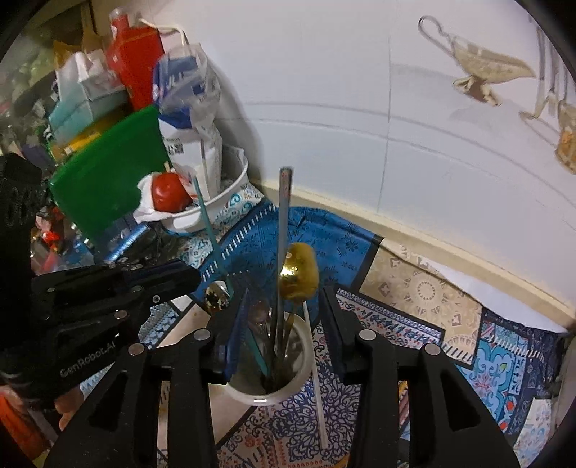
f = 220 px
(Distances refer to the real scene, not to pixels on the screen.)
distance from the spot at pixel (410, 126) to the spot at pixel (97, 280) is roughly 32.7cm
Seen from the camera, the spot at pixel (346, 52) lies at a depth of 17.6cm.
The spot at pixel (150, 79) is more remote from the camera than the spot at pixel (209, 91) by 7.0cm.
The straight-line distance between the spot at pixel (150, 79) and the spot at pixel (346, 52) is 38.6cm.
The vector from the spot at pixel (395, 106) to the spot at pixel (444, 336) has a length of 29.8cm.
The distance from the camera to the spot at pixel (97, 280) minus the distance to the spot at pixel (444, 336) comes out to -10.9cm.
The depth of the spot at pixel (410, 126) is 20.0cm.
